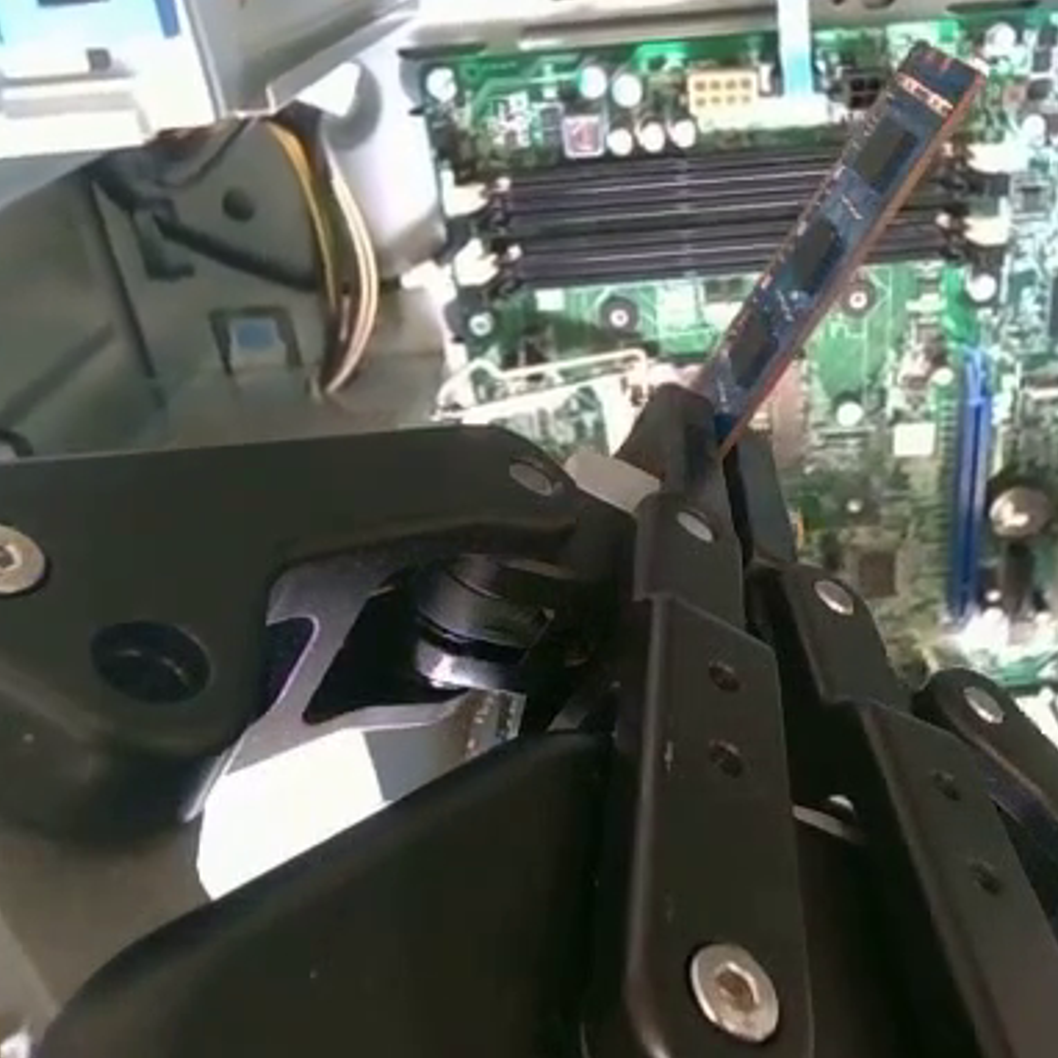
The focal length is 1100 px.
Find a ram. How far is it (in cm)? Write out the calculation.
Position in the image: (818, 272)
Edge pixels: (714, 418), (954, 58)
Span in the image = sqrt((954 - 714)^2 + (418 - 58)^2) = 433 px
Physical span ≈ 5.6 cm
Distance from the camera = focal length * physical span / span in the image = 1100 * 5.6 / 433 = 14.2 cm
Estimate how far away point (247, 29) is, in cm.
18.9
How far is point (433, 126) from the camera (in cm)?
31.6
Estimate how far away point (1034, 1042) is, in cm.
6.7
